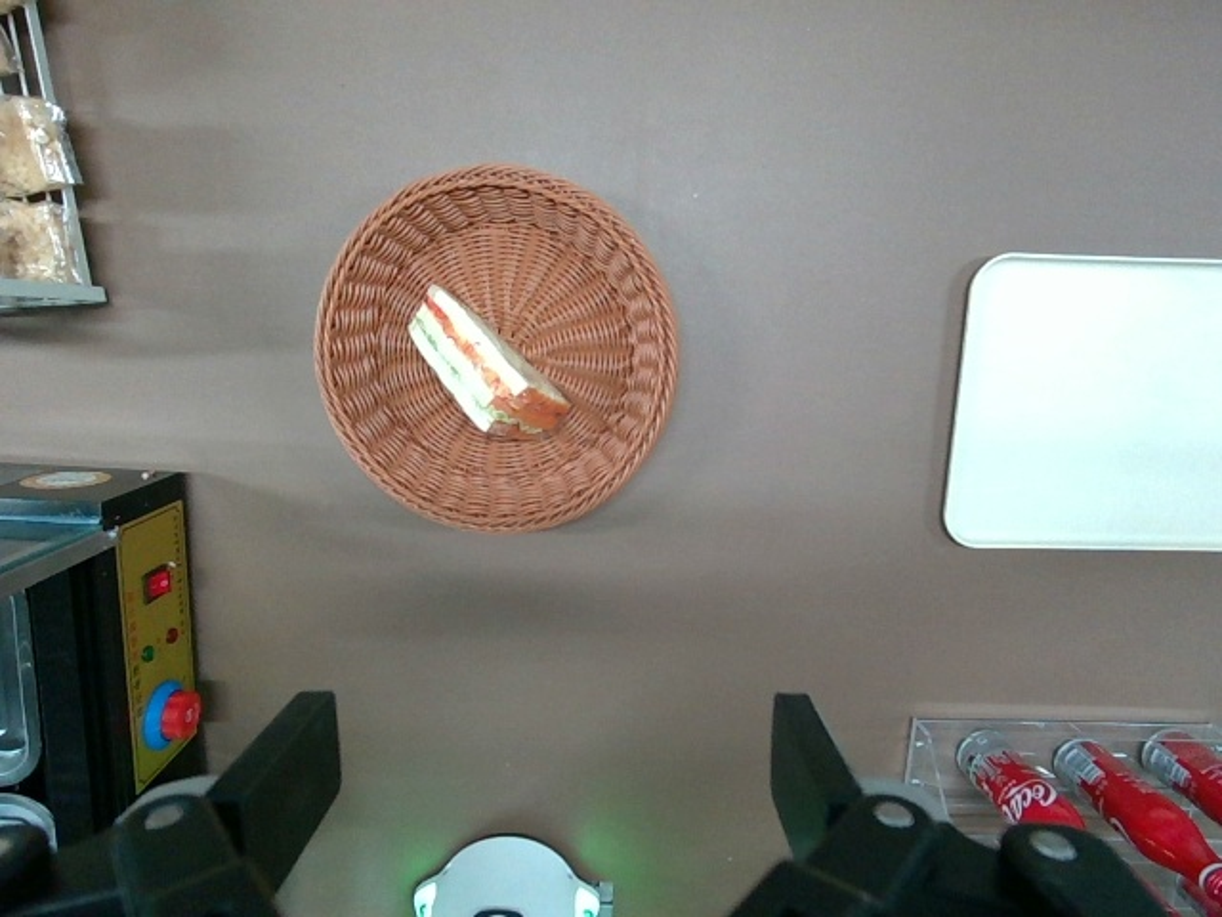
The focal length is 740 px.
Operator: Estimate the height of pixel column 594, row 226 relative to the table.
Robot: 4.6 centimeters.
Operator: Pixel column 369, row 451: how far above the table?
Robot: 4.5 centimeters.
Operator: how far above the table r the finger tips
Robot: 50.7 centimeters.
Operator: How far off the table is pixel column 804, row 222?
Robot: 0.0 centimeters.
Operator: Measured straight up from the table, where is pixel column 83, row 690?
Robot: 14.5 centimeters.
